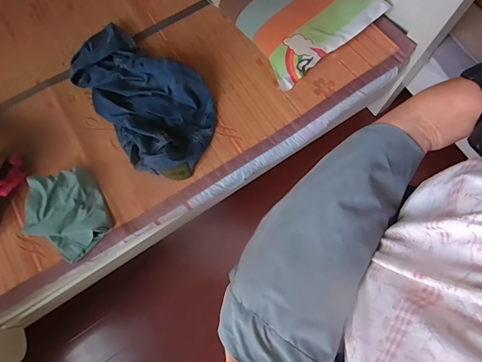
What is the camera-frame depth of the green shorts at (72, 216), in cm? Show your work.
Opposite edges: (71, 169), (71, 263)
True size across the line of sight ≈ 26.4 cm
Size in pixels = 263 − 169 = 94 px
Focal length ≈ 340 px
Depth = focal length × true size ÷ size in pixels = 340 × 26.4 ÷ 94 = 95.5 cm
